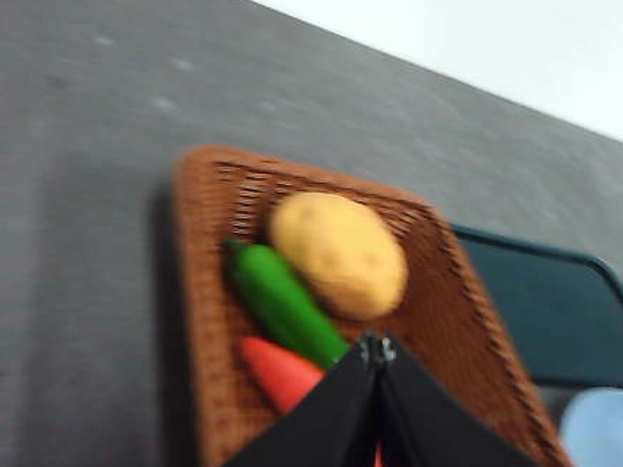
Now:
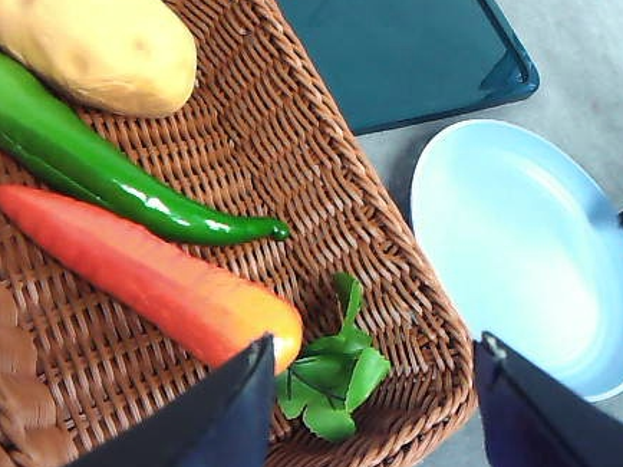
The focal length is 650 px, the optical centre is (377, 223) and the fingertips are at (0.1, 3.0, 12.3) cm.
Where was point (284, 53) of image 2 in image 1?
[467, 290]
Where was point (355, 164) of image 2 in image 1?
[518, 381]
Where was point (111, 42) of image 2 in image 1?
[353, 251]
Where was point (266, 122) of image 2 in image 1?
[447, 340]
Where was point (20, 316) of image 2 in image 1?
[241, 435]
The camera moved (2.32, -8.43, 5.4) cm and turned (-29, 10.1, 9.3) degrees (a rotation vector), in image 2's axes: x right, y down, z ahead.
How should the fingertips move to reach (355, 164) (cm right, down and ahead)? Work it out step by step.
Match in image 1: (518, 381)
Lens distortion: small
Without the rotation = (518, 381) rotated by (29, -10.1, -9.3) degrees = (397, 30)
Disparity in y = 30 - 164 = -134 px
Pixels from centre = 30 - 223 = -193 px
Depth = (focal length * move down - pixels from centre * move ahead) / disparity = (650 * (-8.43) - (-193) * 5.4) / (-134) = (-5479.5 - (-1042.2)) / (-134) = -4437.3 / (-134) = 33.1 cm
Right of the camera = (x - centre x) * depth / focal length = (355 - 377) * 33.1 / 650 = -1.1 cm
Down from the camera = (y - centre y) * depth / focal length = (164 - 223) * 33.1 / 650 = -3.0 cm
From the fingertips = (right, down, depth) - fingertips = (-1.1, -3.0, 33.1) - (0.1, 3.0, 12.3) = (-1.2, -6.0, 20.8) cm
Would closing now pinch that exact spot? no
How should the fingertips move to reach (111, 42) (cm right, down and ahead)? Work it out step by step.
Match in image 1: (353, 251)
Lens distortion: small
Without the rotation = (353, 251) rotated by (29, -10.1, -9.3) degrees = (200, -90)
Disparity in y = -90 - 42 = -132 px
Pixels from centre = -90 - 223 = -313 px
Depth = (focal length * move down - pixels from centre * move ahead) / disparity = (650 * (-8.43) - (-313) * 5.4) / (-132) = (-5479.5 - (-1690.2)) / (-132) = -3789.3 / (-132) = 28.7 cm
Right of the camera ≈ -11.6 cm
Down from the camera ≈ -7.9 cm
From the fingertips = (right, down, depth) - fingertips = (-11.6, -7.9, 28.7) - (0.1, 3.0, 12.3) = (-11.7, -10.9, 16.4) cm
Would closing now pinch that exact spot? no
